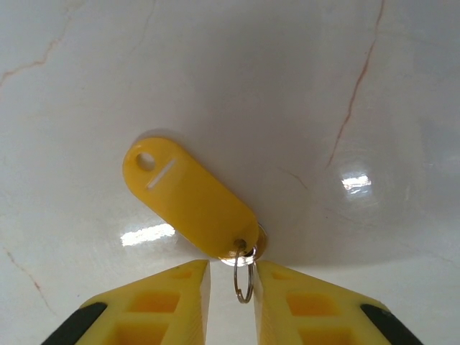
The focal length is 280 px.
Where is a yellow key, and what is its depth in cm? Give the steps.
Pixel: (189, 195)
Endpoints: (131, 148), (250, 250)
Apparent span = √((250 − 131)² + (250 − 148)²) = 157 px
Physical span ≈ 4.9 cm
Depth = focal length × physical span ÷ apparent span = 280 × 4.9 ÷ 157 = 8.7 cm
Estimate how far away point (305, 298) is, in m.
0.07
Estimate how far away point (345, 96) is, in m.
0.07
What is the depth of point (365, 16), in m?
0.07
